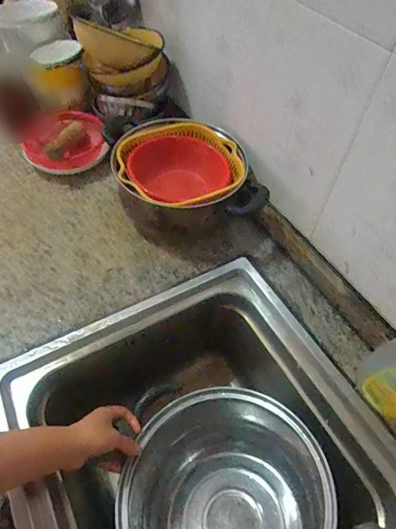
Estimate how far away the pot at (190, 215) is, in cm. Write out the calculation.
Edge pixels: (125, 211), (244, 150)
Physical size ≈ 24.4 cm
Apparent size = √((244 − 125)² + (211 − 150)²) = 134 px
Focal length ≈ 360 px
Distance from the camera = focal length × physical size ÷ apparent size = 360 × 24.4 ÷ 134 = 65.6 cm
